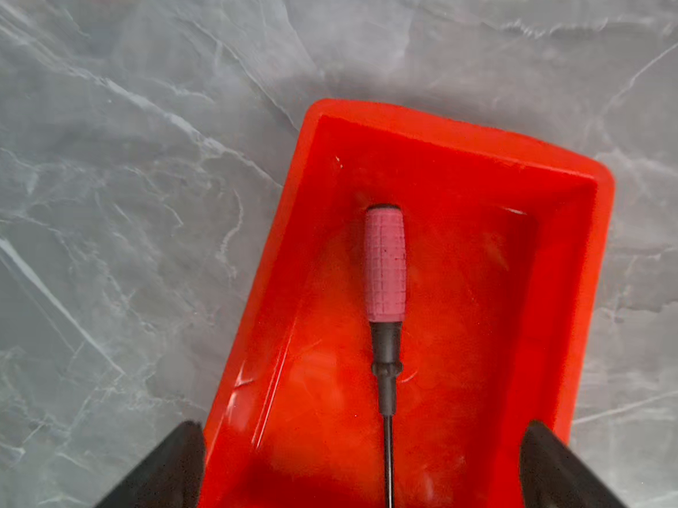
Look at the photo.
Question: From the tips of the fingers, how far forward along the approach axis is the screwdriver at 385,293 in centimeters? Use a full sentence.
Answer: Only counting the approach direction, the screwdriver at 385,293 is forward of the fingertip plane by 9.3 centimeters.

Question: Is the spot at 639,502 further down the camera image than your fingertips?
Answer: Yes.

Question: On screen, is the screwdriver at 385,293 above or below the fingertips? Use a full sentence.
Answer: In the picture, the screwdriver at 385,293 is above the fingertips.

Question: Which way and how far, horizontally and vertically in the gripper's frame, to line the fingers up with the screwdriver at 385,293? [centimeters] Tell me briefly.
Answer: You'd move 0.7 centimeters to the right and 2.8 centimeters down.

